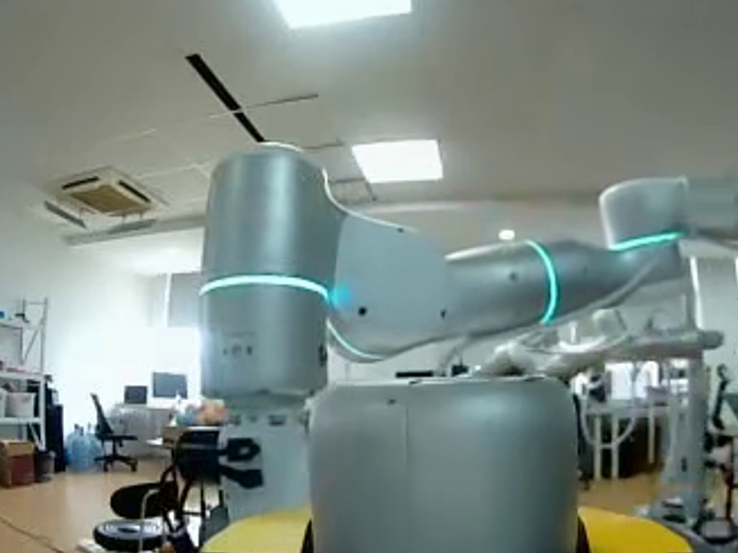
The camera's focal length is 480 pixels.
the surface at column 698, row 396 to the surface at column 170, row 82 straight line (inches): 127.6
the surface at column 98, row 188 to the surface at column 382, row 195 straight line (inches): 100.3
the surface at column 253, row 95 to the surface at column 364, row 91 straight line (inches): 25.8
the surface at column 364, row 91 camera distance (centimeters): 262.7
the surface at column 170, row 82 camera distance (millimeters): 2441
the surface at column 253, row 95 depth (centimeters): 264.7
